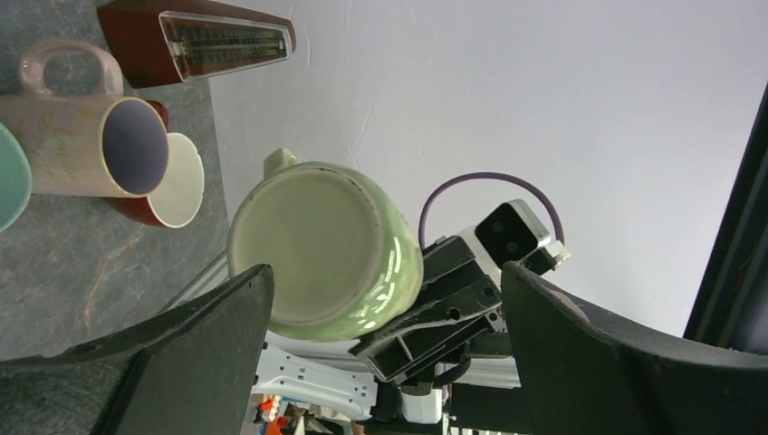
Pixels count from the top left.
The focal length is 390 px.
To shift a zoomed-in viewing window from the blue cup at (x=14, y=163) over to the light green cup at (x=318, y=226), would the window move right or left?
1) left 2) right
Answer: 2
From the camera's view, which of left or right makes the statement 'the light green cup at (x=318, y=226) lies to the ___ of the white cup at (x=91, y=138)' true?
1) left 2) right
Answer: 2
If the wrist turned the camera away from the white cup at (x=91, y=138), would it be turning right or left?
1) left 2) right
Answer: 2
If you slide a card upward over the picture from the bottom, which of the white cup at (x=91, y=138) or the light green cup at (x=318, y=226) disappears sooner?
1) the white cup 2) the light green cup
Answer: 2
